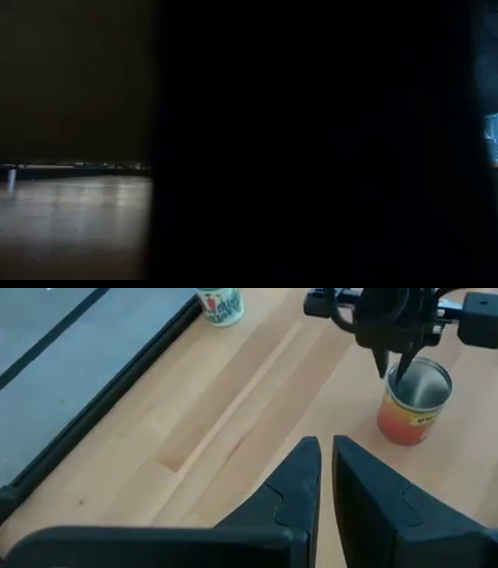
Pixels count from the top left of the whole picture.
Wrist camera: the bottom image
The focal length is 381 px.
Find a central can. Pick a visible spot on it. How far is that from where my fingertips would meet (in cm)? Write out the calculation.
Where the fingertips would meet: at (321, 453), depth: about 11.0 cm
Central can: at (414, 403), depth: about 39.9 cm
Forward = object depth - fingertip depth = 39.9 - 11.0 = 28.9 cm
Right of the fingertips: about 12.4 cm
Down from the fingertips: about -0.2 cm
Total distance = sqrt(forward^2 + right^2 + down^2) = sqrt(28.9^2 + 12.4^2 + (-0.2)^2) = 31.4 cm
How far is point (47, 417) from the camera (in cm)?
156.7
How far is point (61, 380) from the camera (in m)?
1.67
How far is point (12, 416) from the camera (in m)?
1.59
